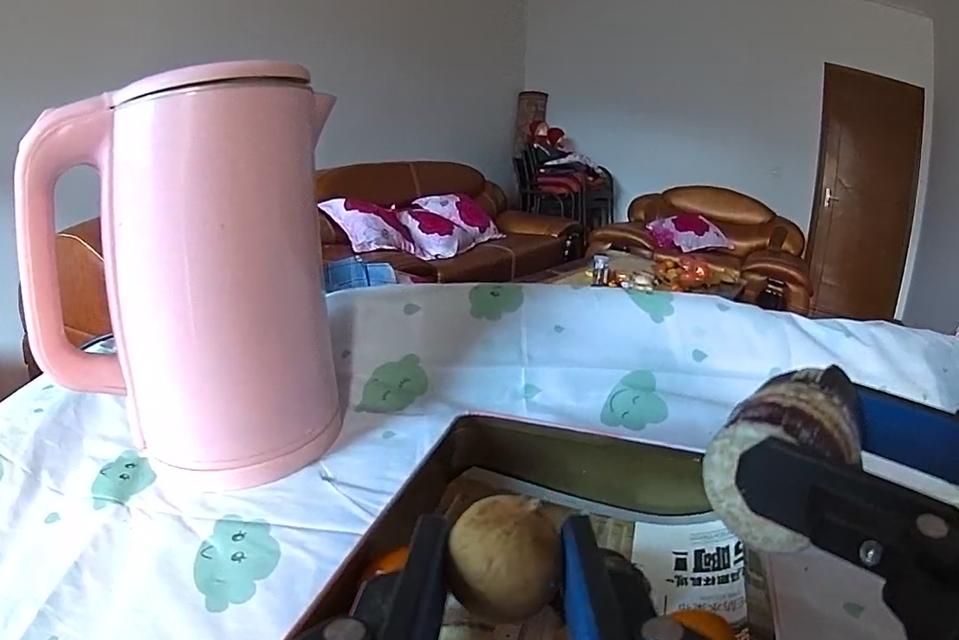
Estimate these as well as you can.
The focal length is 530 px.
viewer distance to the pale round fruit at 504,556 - 102 mm
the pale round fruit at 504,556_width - 23 mm
